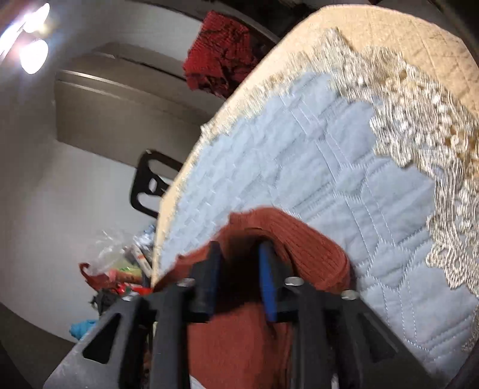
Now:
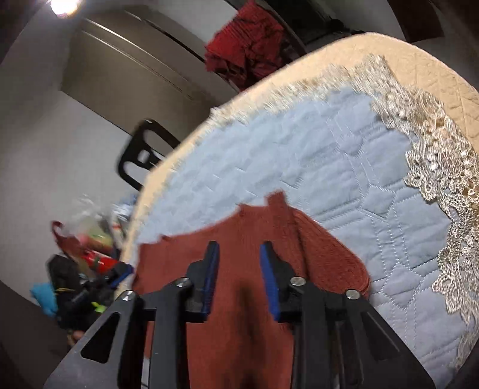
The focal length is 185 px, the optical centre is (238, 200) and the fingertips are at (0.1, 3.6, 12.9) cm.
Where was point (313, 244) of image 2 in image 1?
[293, 238]
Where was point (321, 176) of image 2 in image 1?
[294, 169]
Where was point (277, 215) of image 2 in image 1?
[262, 217]
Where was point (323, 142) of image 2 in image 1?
[292, 135]
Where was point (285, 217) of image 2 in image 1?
[268, 218]
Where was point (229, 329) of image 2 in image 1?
[233, 332]
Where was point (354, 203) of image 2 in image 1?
[326, 187]
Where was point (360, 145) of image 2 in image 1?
[325, 127]
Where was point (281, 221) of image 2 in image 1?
[265, 222]
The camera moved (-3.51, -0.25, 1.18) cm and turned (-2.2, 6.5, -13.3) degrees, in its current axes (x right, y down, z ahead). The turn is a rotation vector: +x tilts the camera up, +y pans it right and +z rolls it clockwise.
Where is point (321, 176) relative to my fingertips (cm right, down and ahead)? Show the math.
In image 1: (294, 169)
Lens distortion: too large to triangulate
Estimated depth ≈ 14.9 cm
Right of the camera ≈ 7.3 cm
Down from the camera ≈ -2.1 cm
Offset = (right, down, depth) − fingertips = (7.3, -2.1, 14.9) − (0.1, 3.6, 12.9) = (7.2, -5.7, 2.0) cm
Between the fingers? no
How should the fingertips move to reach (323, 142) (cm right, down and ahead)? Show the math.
In image 1: (292, 135)
Lens distortion: too large to triangulate
Estimated depth ≈ 16.2 cm
Right of the camera ≈ 8.4 cm
Down from the camera ≈ -5.7 cm
Offset = (right, down, depth) − fingertips = (8.4, -5.7, 16.2) − (0.1, 3.6, 12.9) = (8.3, -9.3, 3.3) cm
Between the fingers? no
